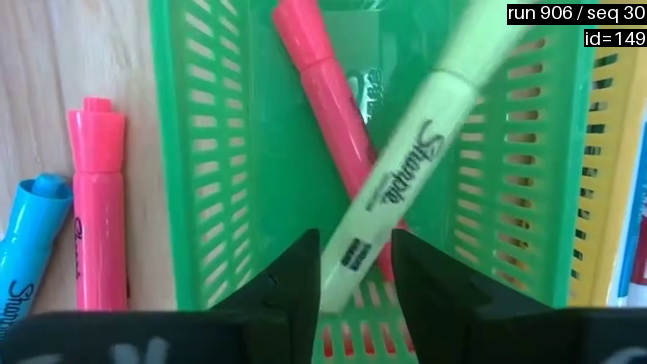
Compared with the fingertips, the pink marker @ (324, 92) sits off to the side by 1.1 cm left.
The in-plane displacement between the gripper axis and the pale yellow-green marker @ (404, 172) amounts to 1.4 cm right and 2.3 cm up.
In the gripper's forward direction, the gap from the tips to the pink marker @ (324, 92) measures 3.4 cm.
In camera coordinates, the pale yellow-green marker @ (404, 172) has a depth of 10.1 cm.
